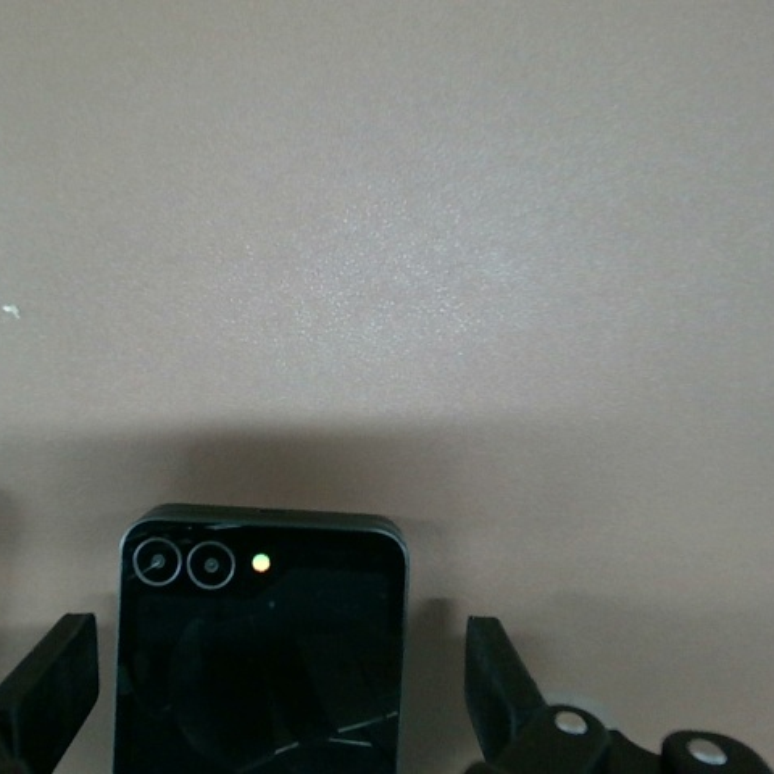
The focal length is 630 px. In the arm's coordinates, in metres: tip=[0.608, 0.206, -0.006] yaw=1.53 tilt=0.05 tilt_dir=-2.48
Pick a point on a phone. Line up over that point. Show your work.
Phone: pixel (262, 616)
Spot straight below the gripper: (283, 630)
Error right in the image ≈ -0.003 m
Error up in the image ≈ 0.009 m
Image right, in the arm's axes = (cos(yaw), sin(yaw)) = (cos(1.53), sin(1.53)) = (0.041, 0.999)
Image up, in the arm's axes = (-sin(yaw), cos(yaw)) = (-0.999, 0.041)
Move = error right · image right + error up · image up = -0.003 · (0.041, 0.999) + 0.009 · (-0.999, 0.041) = (-0.009, -0.003) m
Target = tip + move = (0.608, 0.206) + (-0.009, -0.003) = (0.599, 0.203) m
Distance to move = √((-0.009)² + (-0.003)²) = 0.009 m
Lined up already (within 0.02 m)? 0.009 < 0.02, so yes
